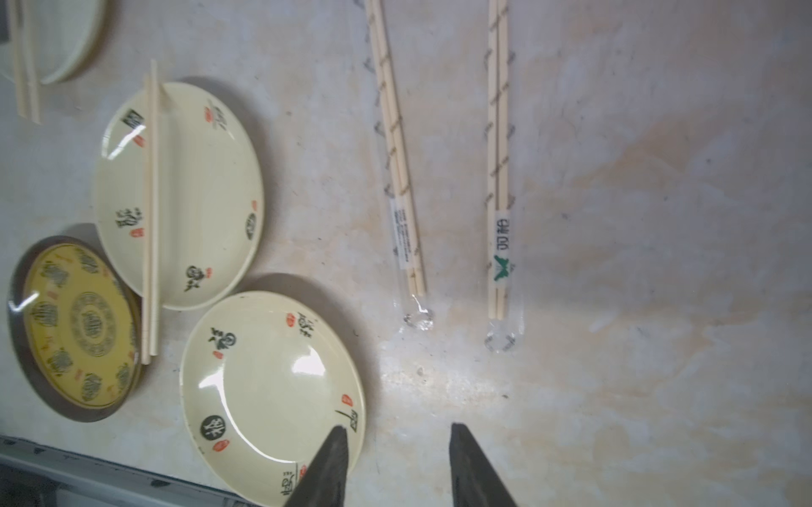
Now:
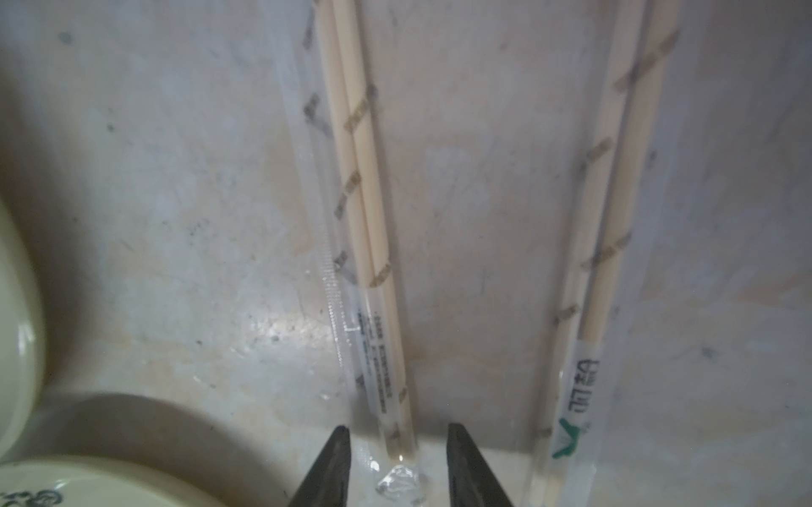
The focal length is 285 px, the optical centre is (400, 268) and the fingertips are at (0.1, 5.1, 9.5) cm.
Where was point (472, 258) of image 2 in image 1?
[444, 180]
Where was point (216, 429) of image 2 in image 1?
[321, 290]
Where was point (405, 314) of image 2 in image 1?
[416, 212]
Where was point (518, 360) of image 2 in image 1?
[472, 230]
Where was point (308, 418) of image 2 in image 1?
[369, 278]
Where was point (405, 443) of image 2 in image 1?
[418, 282]
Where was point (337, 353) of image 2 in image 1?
[385, 237]
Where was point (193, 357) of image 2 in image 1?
[315, 247]
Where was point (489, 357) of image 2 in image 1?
[457, 228]
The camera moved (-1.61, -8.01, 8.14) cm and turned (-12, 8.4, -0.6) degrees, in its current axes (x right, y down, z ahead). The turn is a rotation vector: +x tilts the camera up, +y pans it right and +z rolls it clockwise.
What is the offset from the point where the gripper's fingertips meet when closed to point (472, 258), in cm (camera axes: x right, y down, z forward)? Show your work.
In image 1: (444, 180)
Lens distortion: small, but non-square pixels can throw off triangulation
Estimated depth ≈ 7.6 cm
Right of the camera = (x − centre x) × depth / focal length = (472 − 400) × 7.6 / 285 = 1.9 cm
Down from the camera = (y − centre y) × depth / focal length = (258 − 268) × 7.6 / 285 = -0.3 cm
From the fingertips = (right, down, depth) − fingertips = (1.9, -0.3, 7.6) − (0.1, 5.1, 9.5) = (1.8, -5.4, -1.9) cm
Between the fingers? no
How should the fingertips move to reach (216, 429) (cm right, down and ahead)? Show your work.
In image 1: (321, 290)
Lens distortion: small
Without the rotation = (321, 290) rotated by (12, -8.4, 0.6) degrees = (273, 228)
Disparity in y = 228 − 429 = -201 px
Pixels from centre = 228 − 268 = -40 px
Depth = (focal length × move down − pixels from centre × move ahead) / disparity = (285 × (-8.01) − (-40) × 8.14) / (-201) = (-2282.85 − (-325.6)) / (-201) = -1957.25 / (-201) = 9.7 cm
Right of the camera ≈ -6.3 cm
Down from the camera ≈ 5.1 cm
From the fingertips = (right, down, depth) − fingertips = (-6.3, 5.1, 9.7) − (0.1, 5.1, 9.5) = (-6.4, 0.0, 0.2) cm
Between the fingers? no
